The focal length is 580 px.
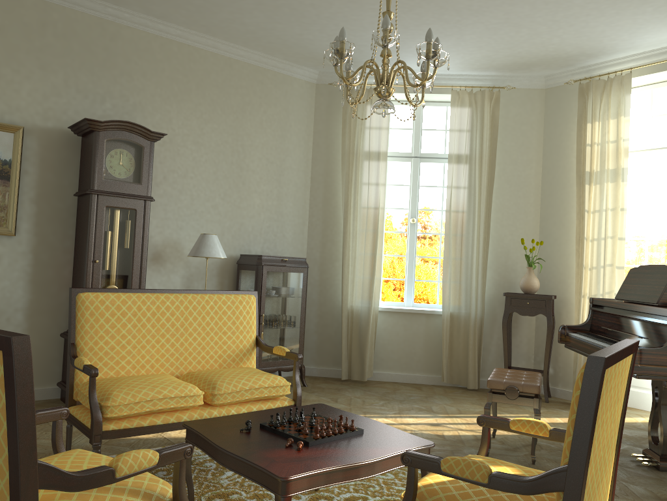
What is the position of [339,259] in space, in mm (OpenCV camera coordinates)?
(74, 104, 6862)

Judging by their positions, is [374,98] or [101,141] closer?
[101,141]

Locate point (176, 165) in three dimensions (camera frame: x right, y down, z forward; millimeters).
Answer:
(-1587, -861, 5853)

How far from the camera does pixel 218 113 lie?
6.14m

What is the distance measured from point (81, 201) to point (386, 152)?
10.9 feet

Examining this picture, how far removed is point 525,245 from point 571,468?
5.30m

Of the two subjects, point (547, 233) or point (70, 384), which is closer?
point (70, 384)

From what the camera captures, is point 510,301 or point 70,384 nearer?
point 70,384

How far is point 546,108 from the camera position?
667 centimetres

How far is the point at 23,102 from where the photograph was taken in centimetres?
496

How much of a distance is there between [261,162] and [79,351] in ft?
11.5

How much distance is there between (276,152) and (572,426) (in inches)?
212

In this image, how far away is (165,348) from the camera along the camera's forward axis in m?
3.76

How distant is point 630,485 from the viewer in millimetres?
3709

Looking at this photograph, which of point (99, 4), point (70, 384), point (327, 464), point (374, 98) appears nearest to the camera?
point (327, 464)

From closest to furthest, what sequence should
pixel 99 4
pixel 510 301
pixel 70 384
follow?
pixel 70 384 → pixel 99 4 → pixel 510 301

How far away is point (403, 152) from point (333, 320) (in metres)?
2.23

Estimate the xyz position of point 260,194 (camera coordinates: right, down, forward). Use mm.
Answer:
(-816, -633, 6488)

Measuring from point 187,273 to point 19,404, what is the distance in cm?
459

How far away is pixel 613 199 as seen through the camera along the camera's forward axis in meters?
5.85

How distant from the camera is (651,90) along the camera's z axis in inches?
240

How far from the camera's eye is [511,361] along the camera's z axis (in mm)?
6631

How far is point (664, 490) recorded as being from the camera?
3.66m
